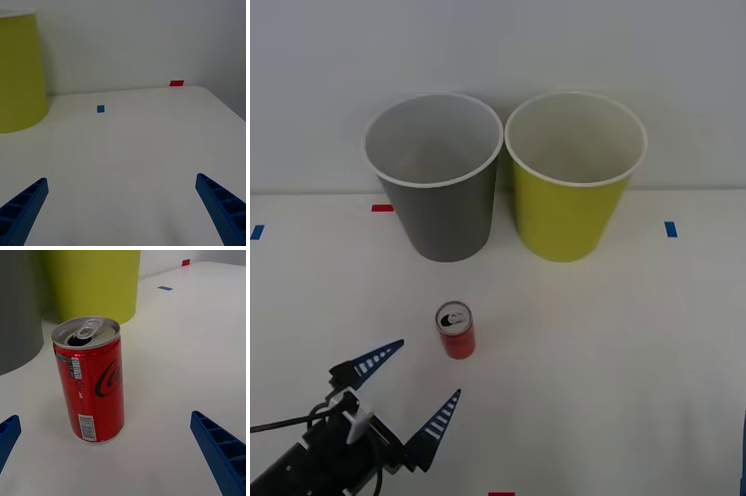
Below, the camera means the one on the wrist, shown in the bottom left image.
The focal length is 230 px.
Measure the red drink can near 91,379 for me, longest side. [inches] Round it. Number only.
4
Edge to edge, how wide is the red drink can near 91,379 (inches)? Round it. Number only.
2
